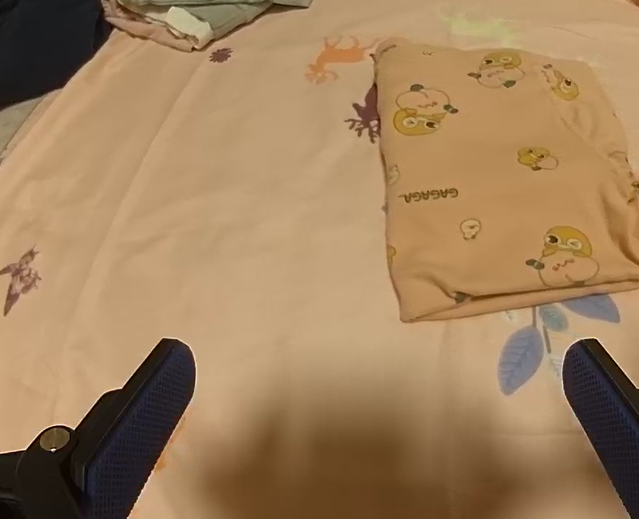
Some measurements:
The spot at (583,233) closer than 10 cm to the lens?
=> No
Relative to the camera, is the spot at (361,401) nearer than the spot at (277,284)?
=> Yes
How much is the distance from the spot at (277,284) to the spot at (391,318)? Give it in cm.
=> 7.3
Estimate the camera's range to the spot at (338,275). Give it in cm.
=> 27.5
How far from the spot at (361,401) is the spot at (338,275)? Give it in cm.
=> 7.9
